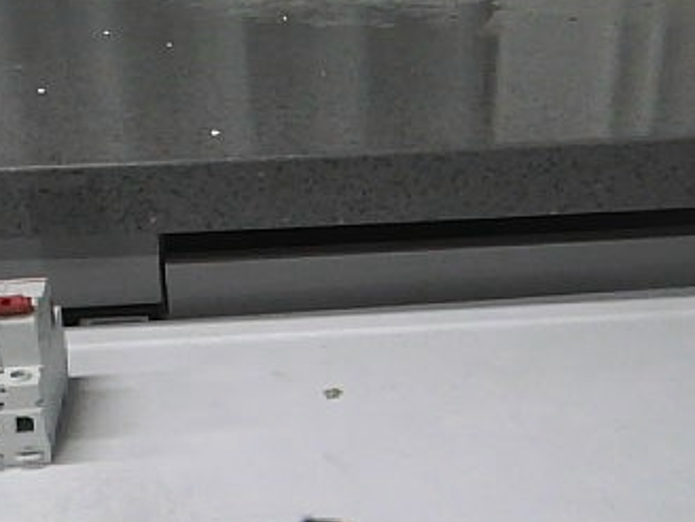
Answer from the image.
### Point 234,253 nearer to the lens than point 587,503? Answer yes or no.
no

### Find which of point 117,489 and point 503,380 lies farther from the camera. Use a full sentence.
Given point 117,489 and point 503,380, the farther one from the lens is point 503,380.

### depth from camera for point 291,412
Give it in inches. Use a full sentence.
Point 291,412 sits 19.5 inches from the camera.

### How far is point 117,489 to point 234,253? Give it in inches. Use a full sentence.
The real-world distance between point 117,489 and point 234,253 is approximately 7.1 inches.

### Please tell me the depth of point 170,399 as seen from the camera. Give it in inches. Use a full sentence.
The z-distance from the camera to point 170,399 is 19.9 inches.

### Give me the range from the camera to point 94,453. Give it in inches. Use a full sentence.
The distance from the camera to point 94,453 comes out to 18.2 inches.

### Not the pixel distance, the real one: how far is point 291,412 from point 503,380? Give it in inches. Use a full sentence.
The Euclidean distance from point 291,412 to point 503,380 measures 4.3 inches.

